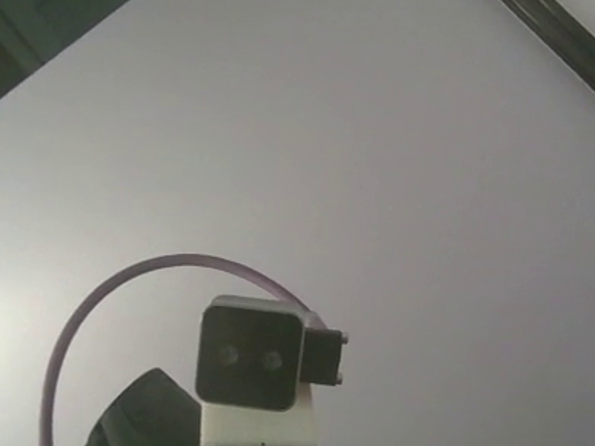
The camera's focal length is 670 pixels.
The range from the camera to point column 49, row 102 is 31 inches.
Point column 440, row 17 lies at roughly 31 inches from the camera.
From where the picture was taken, point column 242, row 352 is about 11 inches away.
Judging by eye, point column 36, row 316 is 28 inches from the camera.
The distance of point column 495, row 368 from point column 49, row 102 is about 23 inches.
